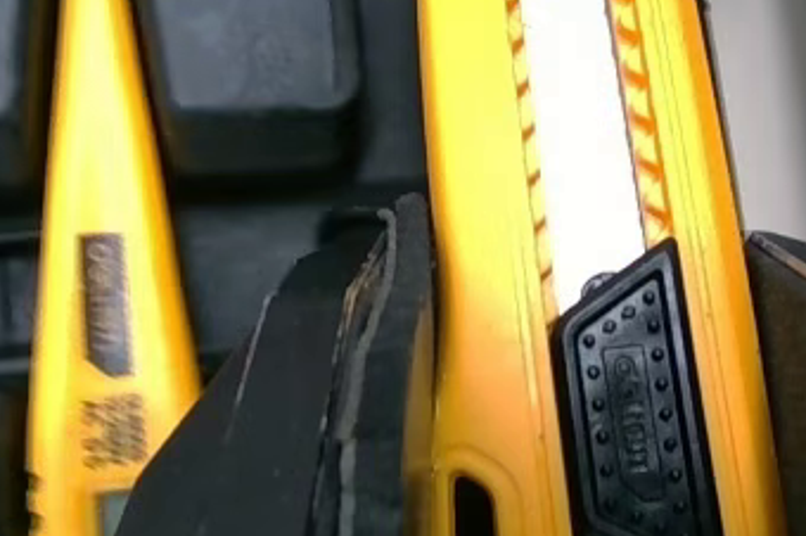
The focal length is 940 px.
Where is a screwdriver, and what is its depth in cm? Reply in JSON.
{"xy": [112, 354], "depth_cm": 9.4}
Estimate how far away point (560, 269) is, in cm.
9.1
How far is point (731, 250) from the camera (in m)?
0.09
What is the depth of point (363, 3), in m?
0.11
